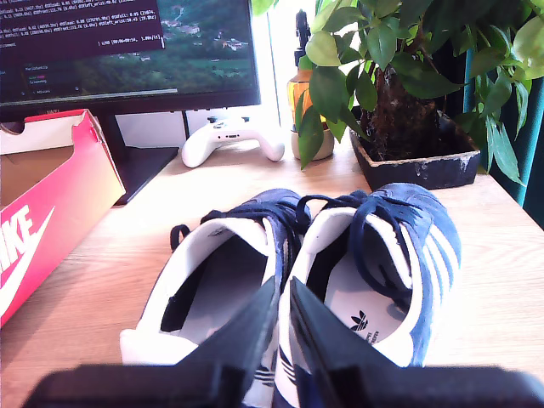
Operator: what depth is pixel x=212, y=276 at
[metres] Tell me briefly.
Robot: From the lens, pixel x=212, y=276 is about 0.313 metres away.
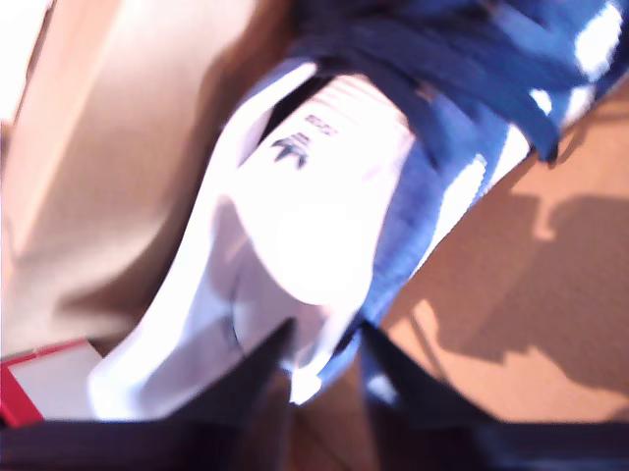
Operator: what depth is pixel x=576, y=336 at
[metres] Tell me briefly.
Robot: From the lens, pixel x=576, y=336 is about 0.178 metres away.
